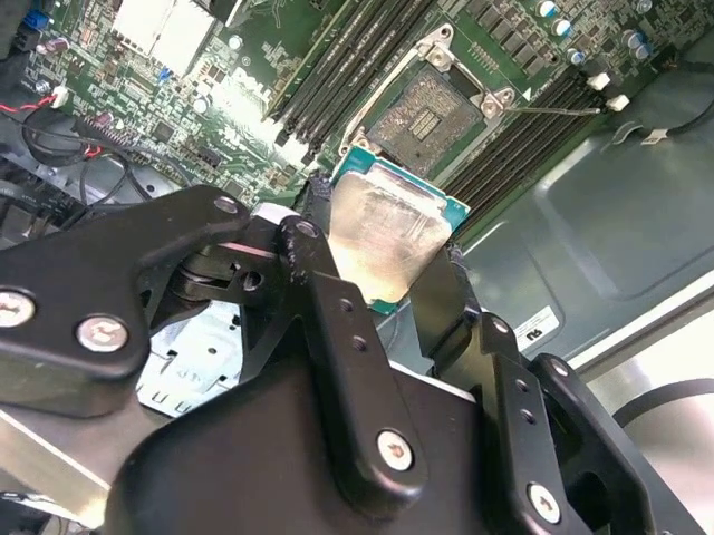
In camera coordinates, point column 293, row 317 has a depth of 9.0 cm.
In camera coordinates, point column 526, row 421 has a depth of 8.2 cm.
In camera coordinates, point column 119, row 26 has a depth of 25.3 cm.
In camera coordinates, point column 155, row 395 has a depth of 32.5 cm.
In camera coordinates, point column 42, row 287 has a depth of 6.1 cm.
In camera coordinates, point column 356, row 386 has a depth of 6.9 cm.
